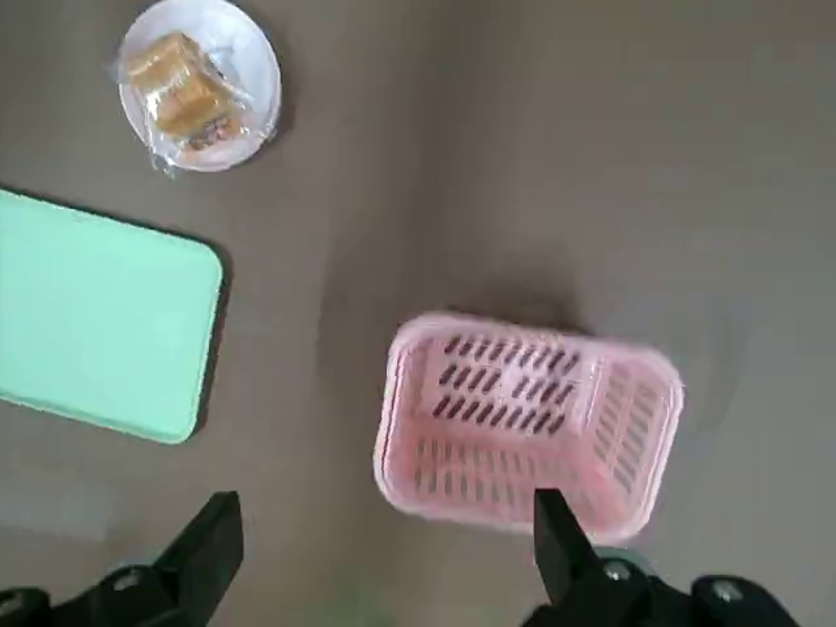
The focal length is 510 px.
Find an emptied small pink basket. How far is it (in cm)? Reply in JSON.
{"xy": [500, 410], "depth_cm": 63.0}
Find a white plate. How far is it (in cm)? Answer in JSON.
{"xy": [216, 25], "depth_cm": 56.2}
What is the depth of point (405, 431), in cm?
58.9
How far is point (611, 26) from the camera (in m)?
0.542
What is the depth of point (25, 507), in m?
0.692
